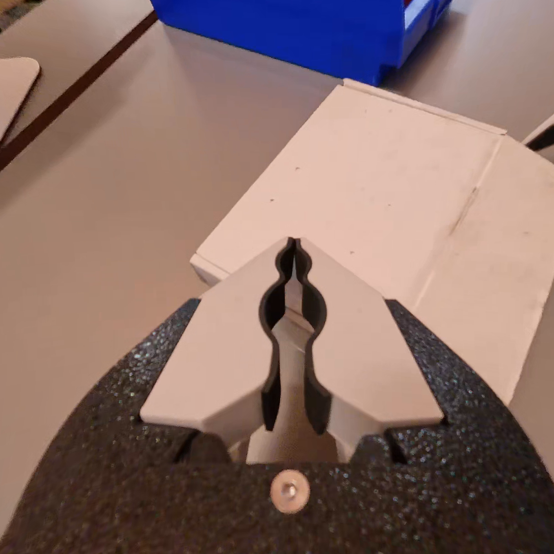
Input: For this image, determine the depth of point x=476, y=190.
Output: Somewhere near 16 cm.
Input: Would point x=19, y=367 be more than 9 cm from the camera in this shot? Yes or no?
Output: Yes.
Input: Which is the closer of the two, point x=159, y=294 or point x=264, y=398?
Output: Point x=264, y=398 is the nearer one.
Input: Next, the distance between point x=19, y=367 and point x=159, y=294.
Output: Estimated: 9 cm.
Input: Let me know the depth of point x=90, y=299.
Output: Point x=90, y=299 sits about 22 cm away.
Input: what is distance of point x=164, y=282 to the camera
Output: The depth is 22 cm.
